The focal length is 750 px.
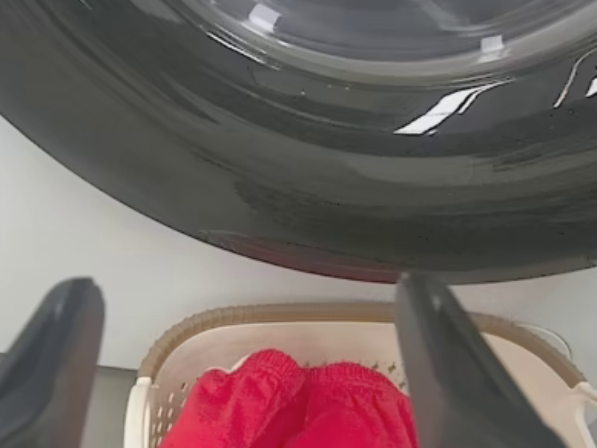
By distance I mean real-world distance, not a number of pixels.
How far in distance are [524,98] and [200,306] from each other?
26.7 centimetres

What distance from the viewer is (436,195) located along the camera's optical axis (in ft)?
1.307

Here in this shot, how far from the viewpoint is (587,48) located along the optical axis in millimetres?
369

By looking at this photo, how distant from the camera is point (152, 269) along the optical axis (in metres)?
0.505

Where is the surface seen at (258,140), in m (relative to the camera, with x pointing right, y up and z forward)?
(-0.019, 0.043, 0.388)

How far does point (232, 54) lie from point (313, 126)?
0.055m

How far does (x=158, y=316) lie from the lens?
0.538 metres

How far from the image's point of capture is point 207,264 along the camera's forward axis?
1.651 ft

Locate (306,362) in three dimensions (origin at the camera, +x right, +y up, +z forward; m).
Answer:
(0.007, -0.098, 0.520)

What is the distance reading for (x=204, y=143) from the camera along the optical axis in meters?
0.388

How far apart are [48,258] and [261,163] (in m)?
0.191

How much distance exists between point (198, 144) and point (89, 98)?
6.0cm

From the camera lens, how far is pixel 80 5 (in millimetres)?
346

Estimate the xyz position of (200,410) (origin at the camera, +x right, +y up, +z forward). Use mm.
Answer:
(-53, -104, 407)

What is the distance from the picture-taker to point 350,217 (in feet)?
1.350

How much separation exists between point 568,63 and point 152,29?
0.671 feet

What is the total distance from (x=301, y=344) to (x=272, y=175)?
0.157 meters

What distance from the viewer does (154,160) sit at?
15.58 inches
